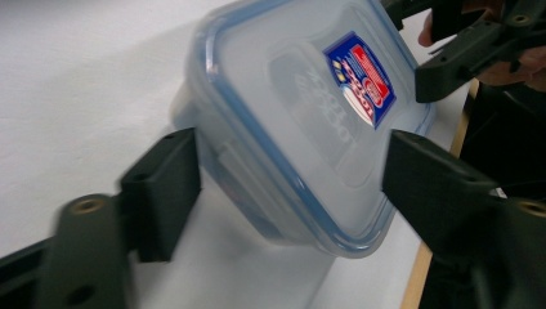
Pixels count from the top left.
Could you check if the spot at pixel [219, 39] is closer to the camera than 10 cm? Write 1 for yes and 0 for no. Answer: 1
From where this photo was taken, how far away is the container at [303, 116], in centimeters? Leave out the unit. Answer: 8.5
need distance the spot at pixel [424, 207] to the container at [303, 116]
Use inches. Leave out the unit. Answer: 1.7
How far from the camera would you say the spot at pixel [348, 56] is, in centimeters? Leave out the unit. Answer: 10.7
